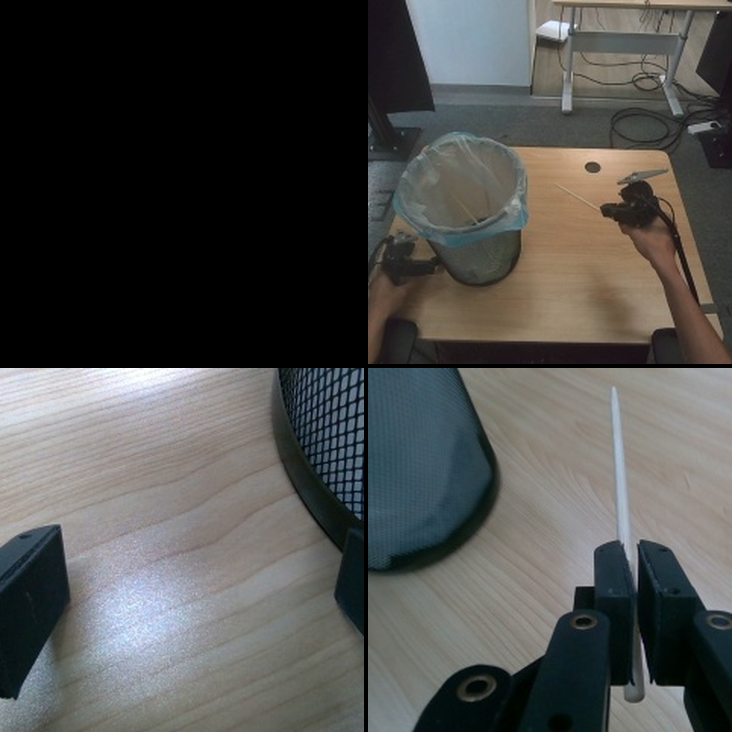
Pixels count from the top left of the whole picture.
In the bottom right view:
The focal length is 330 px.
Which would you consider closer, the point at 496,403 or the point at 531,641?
the point at 531,641

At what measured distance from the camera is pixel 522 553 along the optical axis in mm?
307

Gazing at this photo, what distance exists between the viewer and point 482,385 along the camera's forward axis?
44.8 cm

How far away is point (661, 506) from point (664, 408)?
13.5 centimetres

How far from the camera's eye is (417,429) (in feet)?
0.798

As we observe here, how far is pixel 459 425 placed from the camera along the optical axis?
0.913 ft

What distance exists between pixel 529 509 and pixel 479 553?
0.063 m

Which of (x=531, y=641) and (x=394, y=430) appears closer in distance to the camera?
(x=394, y=430)

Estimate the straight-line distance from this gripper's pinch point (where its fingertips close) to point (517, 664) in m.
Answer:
0.180

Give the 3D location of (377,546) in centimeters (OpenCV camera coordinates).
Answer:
(-13.8, -0.3, 29.1)

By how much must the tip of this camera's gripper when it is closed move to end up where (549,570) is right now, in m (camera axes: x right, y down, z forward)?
(-0.026, 0.011, 0.182)

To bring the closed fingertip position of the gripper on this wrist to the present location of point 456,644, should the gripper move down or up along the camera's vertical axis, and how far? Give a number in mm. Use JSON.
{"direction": "down", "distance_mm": 71}

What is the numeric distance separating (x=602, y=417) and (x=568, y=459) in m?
0.070

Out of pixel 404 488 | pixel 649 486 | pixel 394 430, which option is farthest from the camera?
pixel 649 486

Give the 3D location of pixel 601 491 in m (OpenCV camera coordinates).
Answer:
(0.050, -0.057, 0.319)

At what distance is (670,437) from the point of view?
1.087 ft

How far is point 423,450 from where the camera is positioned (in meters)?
0.256

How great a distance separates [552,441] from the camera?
0.367 meters

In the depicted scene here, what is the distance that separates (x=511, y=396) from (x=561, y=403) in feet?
0.229

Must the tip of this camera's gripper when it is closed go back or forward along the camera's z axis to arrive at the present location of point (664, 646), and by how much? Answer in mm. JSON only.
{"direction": "back", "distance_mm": 37}

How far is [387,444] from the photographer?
23.3 centimetres

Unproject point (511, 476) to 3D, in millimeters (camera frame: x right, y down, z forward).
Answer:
(-39, -77, 356)

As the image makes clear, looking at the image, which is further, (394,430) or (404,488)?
(404,488)

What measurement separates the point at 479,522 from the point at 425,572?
6.7 centimetres

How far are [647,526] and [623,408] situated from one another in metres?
0.162

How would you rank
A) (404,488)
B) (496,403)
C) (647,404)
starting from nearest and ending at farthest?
(404,488) < (647,404) < (496,403)

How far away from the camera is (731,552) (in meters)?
0.256
